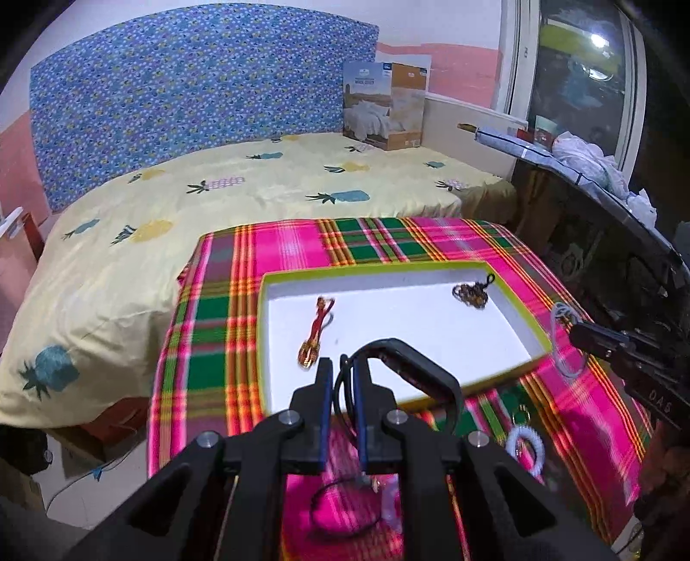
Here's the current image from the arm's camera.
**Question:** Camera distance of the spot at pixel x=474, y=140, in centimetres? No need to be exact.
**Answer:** Roughly 111 centimetres.

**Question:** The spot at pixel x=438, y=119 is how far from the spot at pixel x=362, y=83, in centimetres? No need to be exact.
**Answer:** Roughly 47 centimetres.

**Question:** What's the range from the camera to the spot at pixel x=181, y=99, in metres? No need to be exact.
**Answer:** Roughly 0.79 metres.

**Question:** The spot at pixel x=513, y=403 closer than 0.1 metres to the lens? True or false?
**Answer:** False.

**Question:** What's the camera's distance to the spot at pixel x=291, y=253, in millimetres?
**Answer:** Roughly 344 millimetres.

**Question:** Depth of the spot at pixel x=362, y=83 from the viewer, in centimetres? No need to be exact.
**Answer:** Roughly 110 centimetres.

